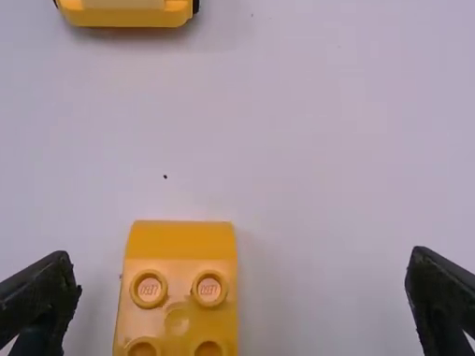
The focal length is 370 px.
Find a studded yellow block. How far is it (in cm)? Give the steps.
Position in the image: (178, 297)
Edge pixels: (121, 288), (236, 288)
Size in the image = 236 − 121 = 115 px
Physical size ≈ 3.0 cm
Depth = focal length × physical size ÷ size in the image = 370 × 3.0 ÷ 115 = 9.7 cm
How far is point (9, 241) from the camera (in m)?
0.118
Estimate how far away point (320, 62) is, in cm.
17.2
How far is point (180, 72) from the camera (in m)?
0.159
